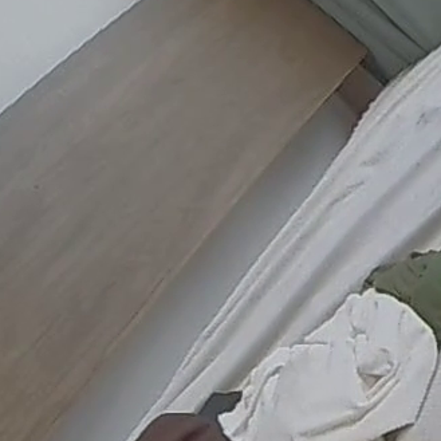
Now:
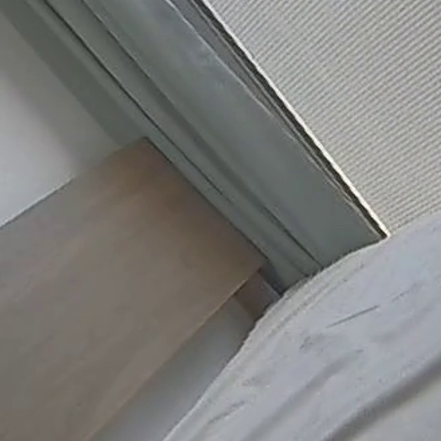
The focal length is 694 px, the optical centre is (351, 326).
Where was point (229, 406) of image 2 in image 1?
[348, 188]
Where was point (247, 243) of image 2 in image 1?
[346, 34]
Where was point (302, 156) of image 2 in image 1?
out of view
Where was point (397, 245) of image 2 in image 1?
out of view
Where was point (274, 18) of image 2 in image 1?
out of view
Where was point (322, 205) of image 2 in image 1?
out of view
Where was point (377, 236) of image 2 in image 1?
out of view
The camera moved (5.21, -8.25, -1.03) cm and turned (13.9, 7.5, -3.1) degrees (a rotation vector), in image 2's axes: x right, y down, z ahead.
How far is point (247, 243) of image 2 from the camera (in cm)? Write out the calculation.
In image 1: (346, 34)
Lens distortion: too large to triangulate
Depth by eye ≈ 152.8 cm
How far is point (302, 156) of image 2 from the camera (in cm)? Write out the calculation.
In image 1: out of view, so can't triangulate
Depth by eye ≈ 138.9 cm
